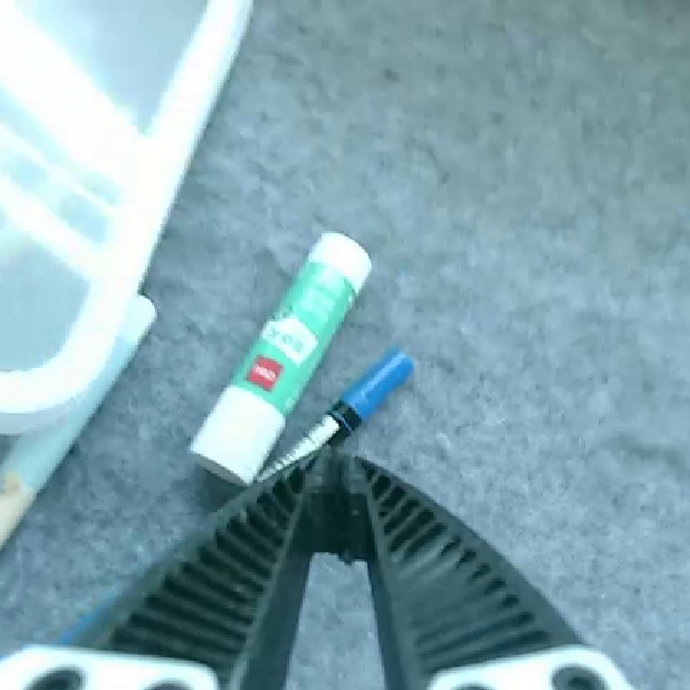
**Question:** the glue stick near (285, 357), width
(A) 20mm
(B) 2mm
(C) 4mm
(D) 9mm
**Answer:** A

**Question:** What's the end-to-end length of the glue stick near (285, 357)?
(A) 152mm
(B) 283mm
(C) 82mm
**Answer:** C

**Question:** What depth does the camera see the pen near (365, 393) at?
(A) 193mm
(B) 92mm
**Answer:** A

